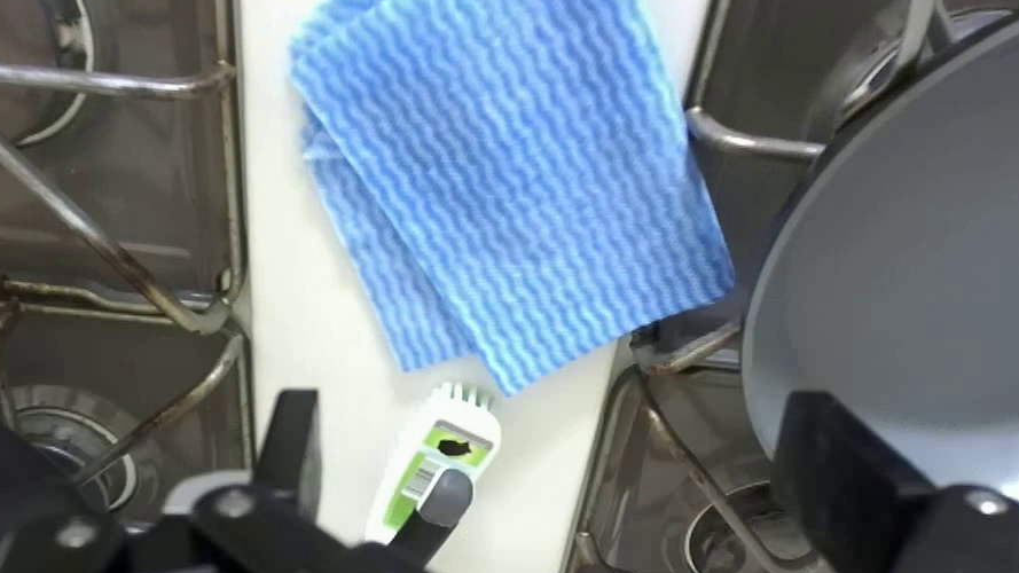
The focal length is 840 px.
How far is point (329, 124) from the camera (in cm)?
32.3
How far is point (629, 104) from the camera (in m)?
0.316
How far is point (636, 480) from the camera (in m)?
0.413
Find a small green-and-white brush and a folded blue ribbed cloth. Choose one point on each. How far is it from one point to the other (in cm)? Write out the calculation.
Small green-and-white brush: pixel (431, 463), depth ≈ 37.4 cm
Folded blue ribbed cloth: pixel (516, 169), depth ≈ 33.1 cm
Offset in the image plane ≈ 12.4 cm
Depth offset = 37.4 − 33.1 = 4.3 cm
Distance = √(offset in the image plane² + depth offset²) = √(12.4² + 4.3²) = 13.1 cm
